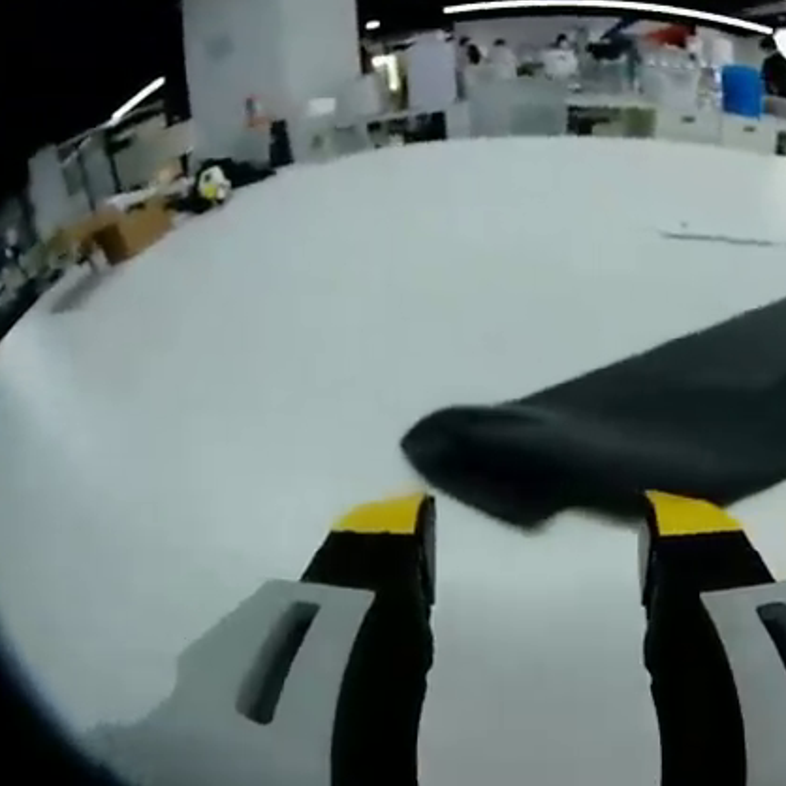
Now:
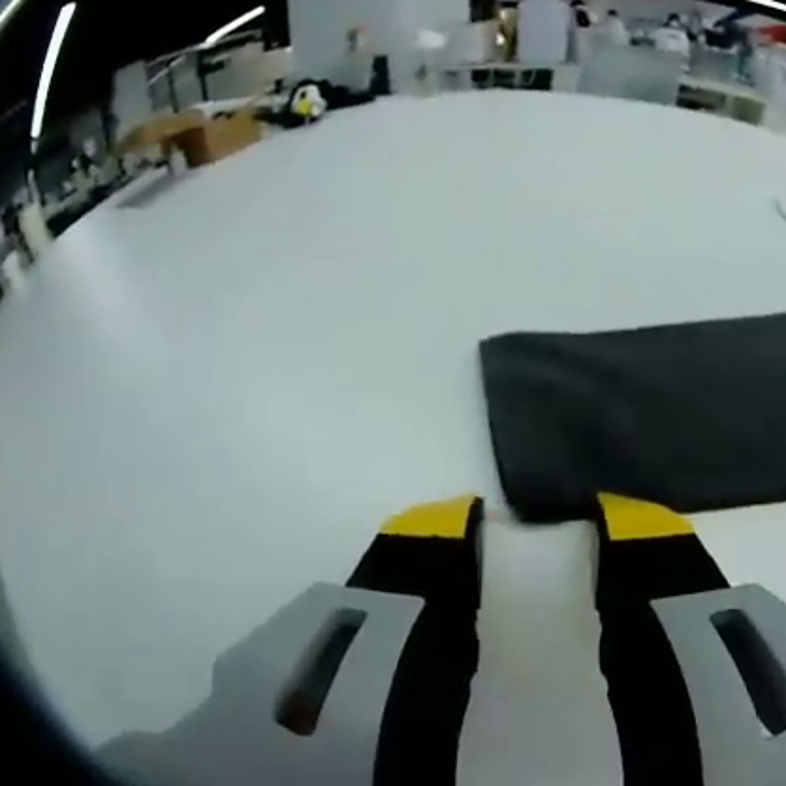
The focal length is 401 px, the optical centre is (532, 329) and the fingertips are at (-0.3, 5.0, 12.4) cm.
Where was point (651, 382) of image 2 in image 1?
[553, 431]
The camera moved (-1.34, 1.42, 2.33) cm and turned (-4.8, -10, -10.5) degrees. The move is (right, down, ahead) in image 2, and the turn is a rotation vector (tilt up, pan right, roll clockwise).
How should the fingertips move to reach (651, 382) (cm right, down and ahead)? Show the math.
Same point in image 1: (553, 431)
Lens distortion: too large to triangulate
Estimated depth: about 15.9 cm
Right of the camera: about 4.9 cm
Down from the camera: about 2.2 cm
Offset = (right, down, depth) - fingertips = (4.9, 2.2, 15.9) - (-0.3, 5.0, 12.4) = (5.2, -2.8, 3.5) cm
Would closing now pinch that exact spot? no
